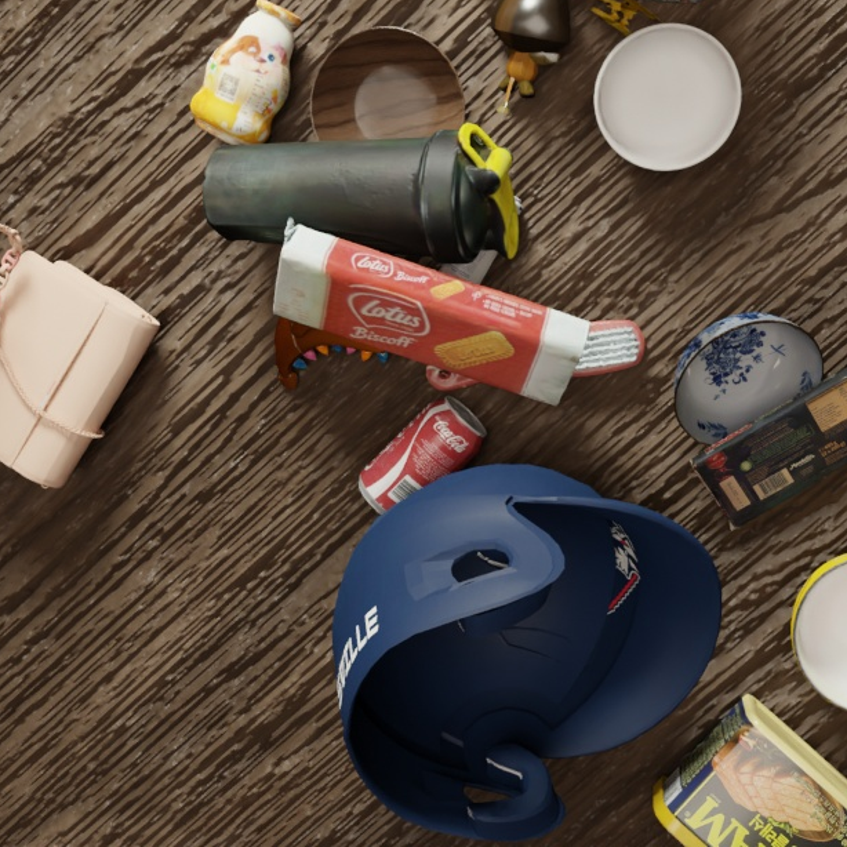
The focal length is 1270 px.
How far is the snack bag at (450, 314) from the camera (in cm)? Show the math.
Endpoints: (278, 264), (578, 364)
Real size ≈ 22.6 cm
Size in pixels = √((578 - 278)² + (364 - 264)²) = 316 px
Distance from the camera = focal length × real size / size in pixels = 1270 × 22.6 / 316 = 90.8 cm
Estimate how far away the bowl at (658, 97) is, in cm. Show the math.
Endpoints: (593, 97), (742, 97)
Real size ≈ 10.9 cm
Size in pixels = 742 - 593 = 149 px
Distance from the camera = focal length × real size / size in pixels = 1270 × 10.9 / 149 = 92.9 cm
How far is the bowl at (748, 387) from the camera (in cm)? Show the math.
Endpoints: (675, 415), (813, 339)
Real size ≈ 11.6 cm
Size in pixels = √((813 - 675)² + (415 - 339)²) = 158 px
Distance from the camera = focal length × real size / size in pixels = 1270 × 11.6 / 158 = 93.2 cm
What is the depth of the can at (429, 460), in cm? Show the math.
Endpoints: (371, 507), (471, 411)
Real size ≈ 10.6 cm
Size in pixels = √((471 - 371)² + (507 - 411)²) = 139 px
Distance from the camera = focal length × real size / size in pixels = 1270 × 10.6 / 139 = 96.8 cm
